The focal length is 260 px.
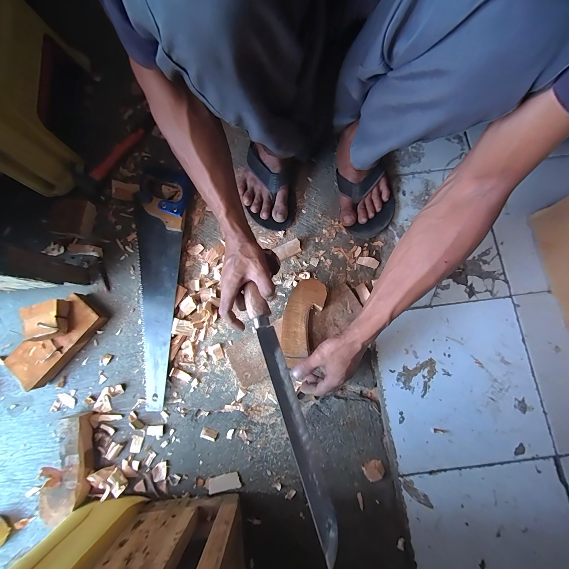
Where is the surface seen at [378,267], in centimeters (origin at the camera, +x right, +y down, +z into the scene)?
(20.1, -3.6, 54.4)

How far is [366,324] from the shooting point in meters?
0.375

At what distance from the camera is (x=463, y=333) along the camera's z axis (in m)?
0.503

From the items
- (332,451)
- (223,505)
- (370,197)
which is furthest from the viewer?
(370,197)

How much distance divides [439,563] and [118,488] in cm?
56.7

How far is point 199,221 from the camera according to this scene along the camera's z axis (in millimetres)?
559

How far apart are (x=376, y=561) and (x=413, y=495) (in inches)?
5.05

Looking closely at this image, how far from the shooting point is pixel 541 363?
48.6 centimetres

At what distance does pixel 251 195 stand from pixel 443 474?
2.116 feet

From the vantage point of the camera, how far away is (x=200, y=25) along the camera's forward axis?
0.180 meters

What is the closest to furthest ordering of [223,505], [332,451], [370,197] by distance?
[223,505] → [332,451] → [370,197]

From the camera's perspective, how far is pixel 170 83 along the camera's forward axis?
0.996 feet

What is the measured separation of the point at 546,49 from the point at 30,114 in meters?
0.697

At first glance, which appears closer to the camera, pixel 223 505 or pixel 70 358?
pixel 223 505

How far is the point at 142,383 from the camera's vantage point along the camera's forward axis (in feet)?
1.633

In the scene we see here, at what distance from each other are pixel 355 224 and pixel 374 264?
93 millimetres

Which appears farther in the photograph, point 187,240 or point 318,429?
point 187,240

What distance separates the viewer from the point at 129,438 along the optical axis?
47.9cm

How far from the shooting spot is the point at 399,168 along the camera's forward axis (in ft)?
1.875

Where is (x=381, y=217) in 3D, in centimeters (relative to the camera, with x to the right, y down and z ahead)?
(20.3, -14.0, 53.4)

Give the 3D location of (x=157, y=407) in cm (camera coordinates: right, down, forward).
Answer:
(-24.0, 23.2, 48.1)

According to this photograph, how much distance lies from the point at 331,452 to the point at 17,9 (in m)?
0.981

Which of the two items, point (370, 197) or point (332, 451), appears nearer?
point (332, 451)
